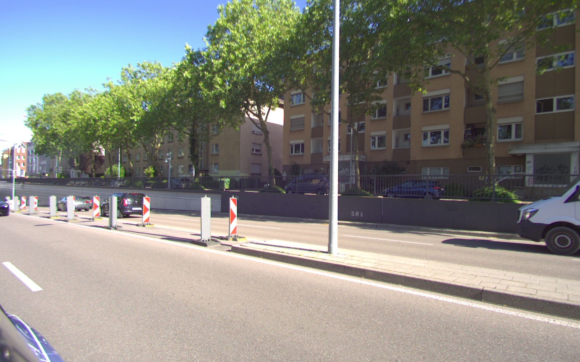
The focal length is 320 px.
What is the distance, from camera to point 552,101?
25.1m

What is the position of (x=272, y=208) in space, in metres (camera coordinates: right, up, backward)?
(-1.00, -1.58, -18.84)

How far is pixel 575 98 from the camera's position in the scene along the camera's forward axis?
20.3 m

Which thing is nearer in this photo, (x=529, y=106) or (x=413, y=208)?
(x=413, y=208)

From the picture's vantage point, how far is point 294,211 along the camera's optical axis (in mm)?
17744

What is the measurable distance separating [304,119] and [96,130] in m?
26.1

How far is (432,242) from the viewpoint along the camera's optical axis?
9.38 metres

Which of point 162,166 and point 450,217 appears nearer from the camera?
point 450,217

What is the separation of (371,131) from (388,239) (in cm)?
2104

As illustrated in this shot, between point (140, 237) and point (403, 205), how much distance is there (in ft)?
34.0

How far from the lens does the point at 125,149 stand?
188 feet

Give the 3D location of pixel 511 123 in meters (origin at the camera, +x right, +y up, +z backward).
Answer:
(15.65, 3.93, -22.50)

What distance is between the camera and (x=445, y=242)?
30.9 feet

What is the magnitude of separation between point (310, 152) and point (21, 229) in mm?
25849

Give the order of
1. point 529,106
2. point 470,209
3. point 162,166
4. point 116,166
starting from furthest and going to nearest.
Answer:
point 116,166 > point 162,166 > point 529,106 > point 470,209

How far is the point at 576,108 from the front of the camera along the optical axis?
20.3m

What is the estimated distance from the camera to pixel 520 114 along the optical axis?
22.1 meters

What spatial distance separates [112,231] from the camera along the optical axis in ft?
37.2

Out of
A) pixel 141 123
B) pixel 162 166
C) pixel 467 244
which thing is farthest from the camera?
pixel 162 166

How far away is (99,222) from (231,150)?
95.9 ft

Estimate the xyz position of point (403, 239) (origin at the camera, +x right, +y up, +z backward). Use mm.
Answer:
(3571, -1777, -9953)

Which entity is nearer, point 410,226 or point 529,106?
point 410,226

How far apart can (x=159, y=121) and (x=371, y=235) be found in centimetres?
3211
